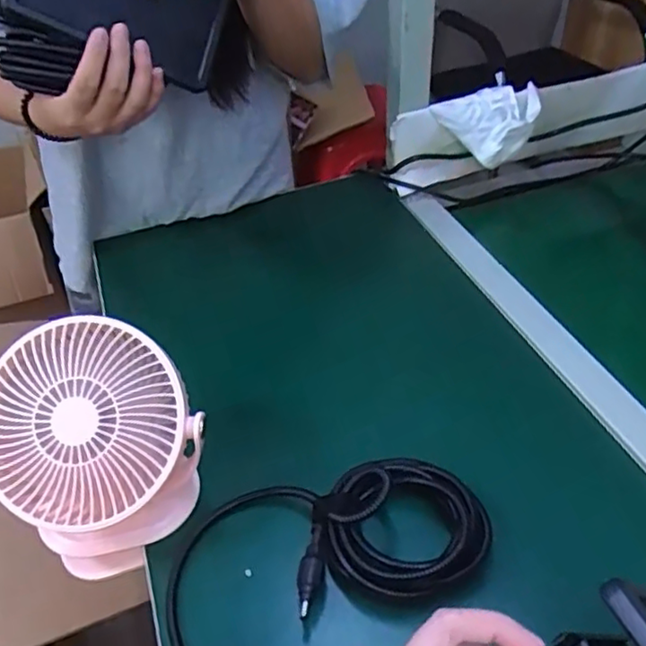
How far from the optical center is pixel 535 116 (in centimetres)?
78.5

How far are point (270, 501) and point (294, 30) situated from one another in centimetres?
54.0

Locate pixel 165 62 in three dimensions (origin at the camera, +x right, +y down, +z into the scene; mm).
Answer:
(-147, -244, 586)

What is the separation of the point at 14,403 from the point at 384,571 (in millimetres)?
292

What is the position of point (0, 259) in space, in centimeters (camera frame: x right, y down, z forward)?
(-76.1, -14.9, 147.8)

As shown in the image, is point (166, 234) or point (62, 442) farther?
point (166, 234)

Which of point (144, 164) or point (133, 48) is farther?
point (144, 164)

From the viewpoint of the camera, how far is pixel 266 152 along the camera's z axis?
0.787 meters

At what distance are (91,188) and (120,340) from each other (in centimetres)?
38.8

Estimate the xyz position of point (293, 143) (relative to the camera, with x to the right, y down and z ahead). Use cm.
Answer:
(-7.6, -46.6, 162.5)

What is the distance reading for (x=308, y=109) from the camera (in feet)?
5.091

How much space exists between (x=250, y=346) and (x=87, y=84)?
0.385 meters

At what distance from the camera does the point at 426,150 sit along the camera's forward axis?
0.814m

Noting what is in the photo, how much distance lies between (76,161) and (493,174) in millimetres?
549

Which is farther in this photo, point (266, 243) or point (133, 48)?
point (266, 243)

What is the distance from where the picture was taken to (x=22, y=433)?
17.84 inches

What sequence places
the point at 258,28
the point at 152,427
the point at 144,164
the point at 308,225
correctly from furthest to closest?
the point at 308,225 > the point at 144,164 > the point at 258,28 > the point at 152,427

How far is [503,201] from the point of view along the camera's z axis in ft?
2.948

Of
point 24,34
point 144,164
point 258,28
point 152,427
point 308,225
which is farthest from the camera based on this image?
point 308,225

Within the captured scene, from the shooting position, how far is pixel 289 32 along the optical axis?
732 mm

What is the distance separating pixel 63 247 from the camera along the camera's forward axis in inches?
33.48

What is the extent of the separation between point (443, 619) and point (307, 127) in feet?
4.783

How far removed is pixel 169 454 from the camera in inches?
17.32
